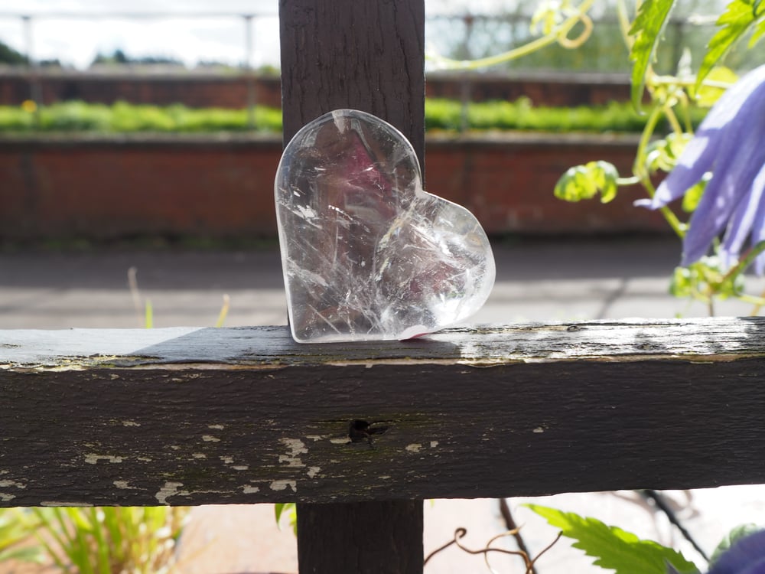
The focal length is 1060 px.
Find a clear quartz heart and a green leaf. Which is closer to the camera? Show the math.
Clear quartz heart: pixel (371, 238), depth ≈ 22.9 cm
Green leaf: pixel (588, 182), depth ≈ 33.8 cm
Depths: 22.9 < 33.8
Closer: clear quartz heart
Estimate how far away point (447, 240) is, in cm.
23.2
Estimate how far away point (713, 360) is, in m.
0.223
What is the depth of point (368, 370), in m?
0.220
